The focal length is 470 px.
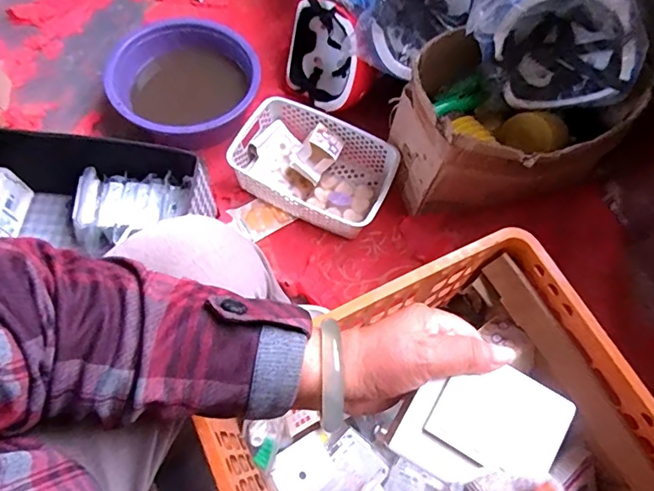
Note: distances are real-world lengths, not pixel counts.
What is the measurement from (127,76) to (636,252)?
41.53 inches

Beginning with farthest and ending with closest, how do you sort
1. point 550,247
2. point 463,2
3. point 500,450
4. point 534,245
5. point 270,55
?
1. point 270,55
2. point 550,247
3. point 463,2
4. point 534,245
5. point 500,450

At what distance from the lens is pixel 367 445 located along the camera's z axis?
2.338ft

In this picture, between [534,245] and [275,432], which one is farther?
[275,432]

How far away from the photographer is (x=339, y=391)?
303 mm

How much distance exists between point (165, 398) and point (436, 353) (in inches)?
6.76

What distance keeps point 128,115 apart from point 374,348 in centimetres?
79.3

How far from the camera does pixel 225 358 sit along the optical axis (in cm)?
29.9

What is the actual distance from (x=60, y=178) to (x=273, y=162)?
15.79 inches

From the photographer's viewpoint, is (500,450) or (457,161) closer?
(500,450)

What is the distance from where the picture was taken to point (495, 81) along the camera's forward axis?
2.596ft

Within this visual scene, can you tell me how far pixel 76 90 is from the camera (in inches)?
41.62

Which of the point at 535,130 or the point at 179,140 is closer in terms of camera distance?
the point at 535,130

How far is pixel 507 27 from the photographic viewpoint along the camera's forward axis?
0.703 meters

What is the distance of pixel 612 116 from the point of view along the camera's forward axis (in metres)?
0.809

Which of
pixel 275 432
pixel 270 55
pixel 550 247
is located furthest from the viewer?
pixel 270 55

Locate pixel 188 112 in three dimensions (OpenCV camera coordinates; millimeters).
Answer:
(-315, -302, 1078)

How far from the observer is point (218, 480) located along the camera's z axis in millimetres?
475

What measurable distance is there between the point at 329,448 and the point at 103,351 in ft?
1.662

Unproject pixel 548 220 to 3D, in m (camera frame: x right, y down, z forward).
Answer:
(0.457, -0.051, 0.959)

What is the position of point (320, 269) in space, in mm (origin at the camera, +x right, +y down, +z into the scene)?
(-11, 46, 890)

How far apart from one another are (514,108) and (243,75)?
1.869 feet

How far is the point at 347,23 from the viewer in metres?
0.887
